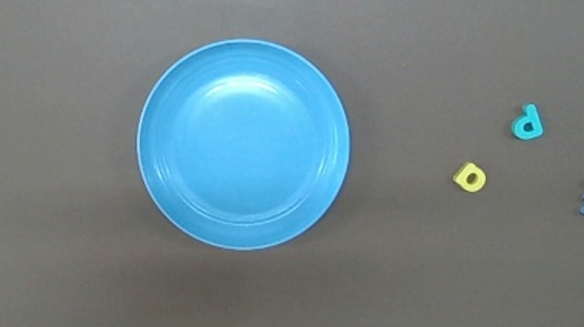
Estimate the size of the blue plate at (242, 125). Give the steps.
Physical span ≈ 19.6 cm
Opposite edges: (139, 145), (349, 145)
Span in the image = 349 − 139 = 210 px
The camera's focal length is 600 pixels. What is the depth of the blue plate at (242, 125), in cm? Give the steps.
Distance = focal length × physical span / span in the image = 600 × 19.6 / 210 = 56.0 cm
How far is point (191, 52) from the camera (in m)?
0.574
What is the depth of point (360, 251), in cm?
58.3
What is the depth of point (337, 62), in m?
0.569
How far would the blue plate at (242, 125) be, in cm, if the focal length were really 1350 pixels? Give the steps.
Distance = focal length × physical span / span in the image = 1350 × 19.6 / 210 = 126.0 cm
